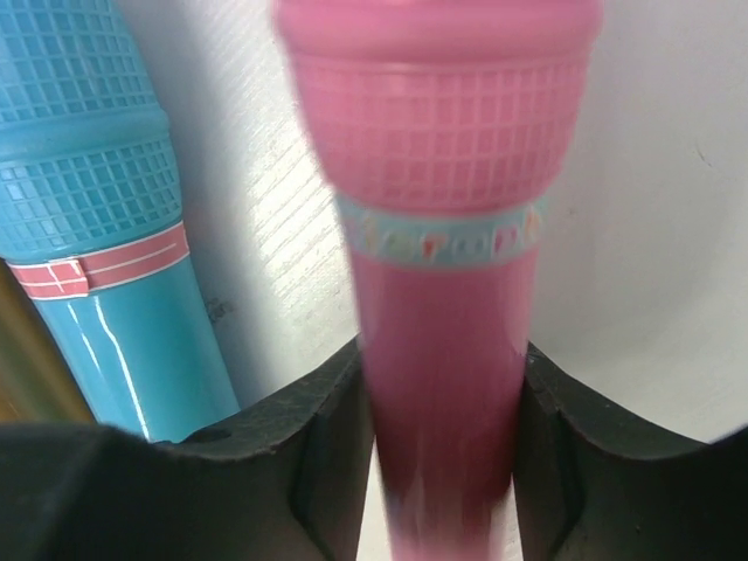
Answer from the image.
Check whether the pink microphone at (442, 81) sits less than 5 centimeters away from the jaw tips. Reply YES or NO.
NO.
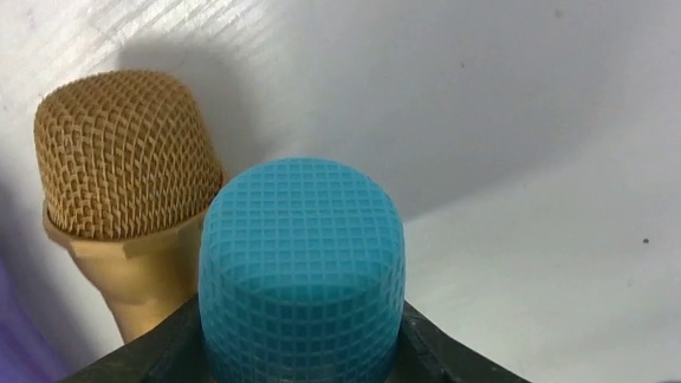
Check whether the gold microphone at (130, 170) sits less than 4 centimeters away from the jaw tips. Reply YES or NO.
NO.
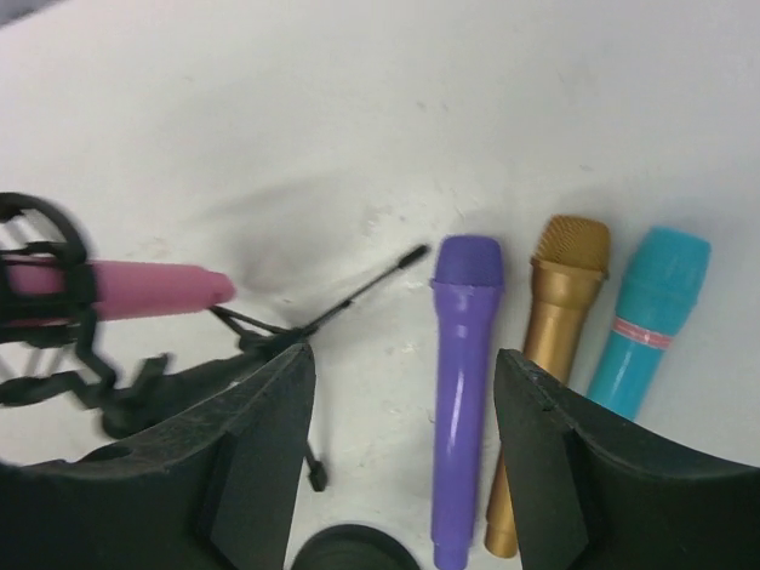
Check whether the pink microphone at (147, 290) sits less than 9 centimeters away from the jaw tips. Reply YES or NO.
NO.
